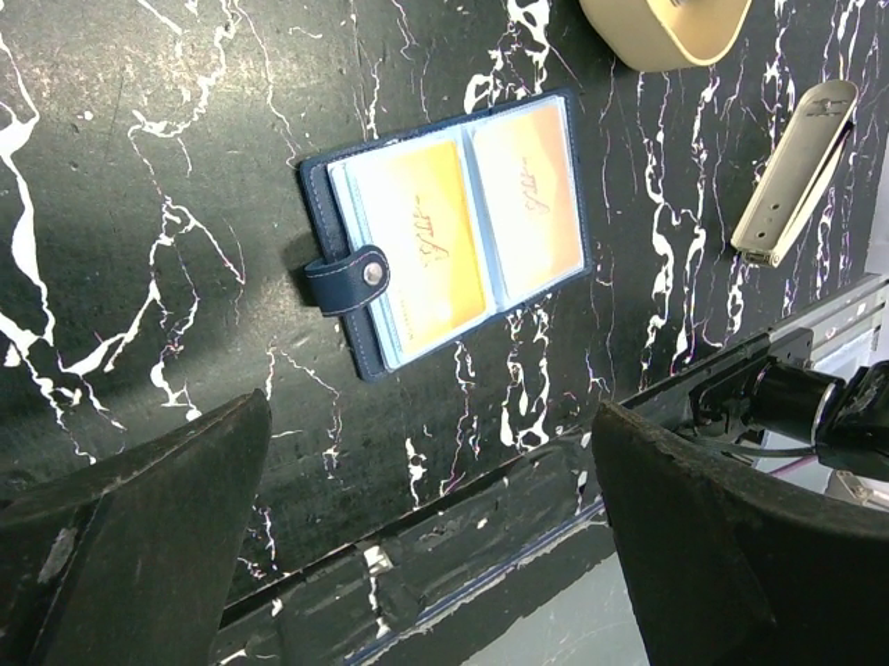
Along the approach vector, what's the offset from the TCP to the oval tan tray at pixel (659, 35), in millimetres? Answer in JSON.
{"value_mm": 201}

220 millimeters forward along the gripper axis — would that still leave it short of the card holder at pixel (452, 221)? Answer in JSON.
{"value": false}

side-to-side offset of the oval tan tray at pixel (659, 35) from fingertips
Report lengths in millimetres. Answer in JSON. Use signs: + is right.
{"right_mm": 109}

